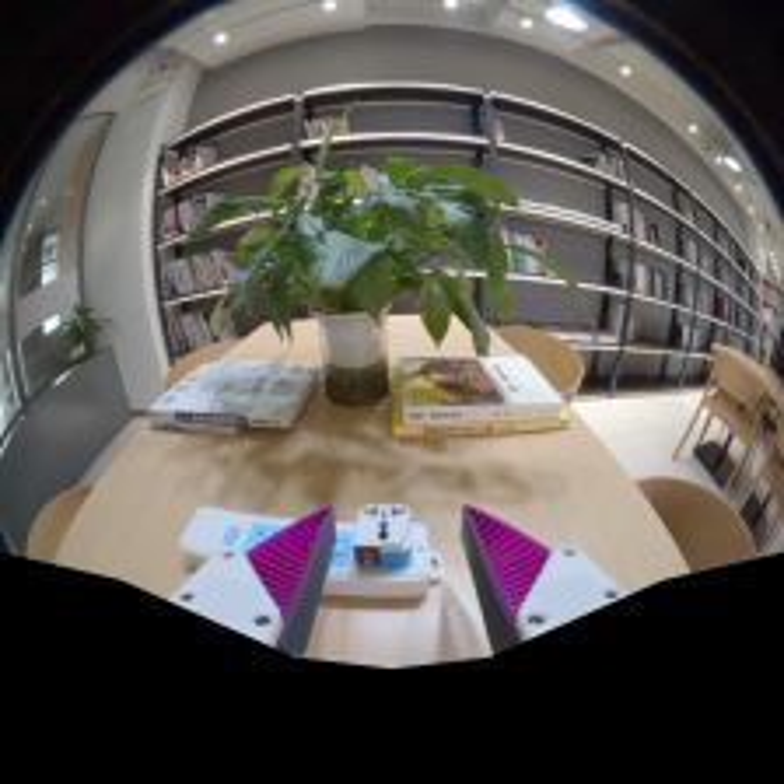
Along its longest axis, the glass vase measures 12.6 centimetres.
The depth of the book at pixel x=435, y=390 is 38.0 centimetres.
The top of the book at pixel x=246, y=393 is 3.5 centimetres above the tabletop.
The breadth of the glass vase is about 8.7 centimetres.
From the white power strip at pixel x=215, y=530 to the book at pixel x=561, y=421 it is 40.4 centimetres.
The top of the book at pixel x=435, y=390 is 4.4 centimetres above the tabletop.
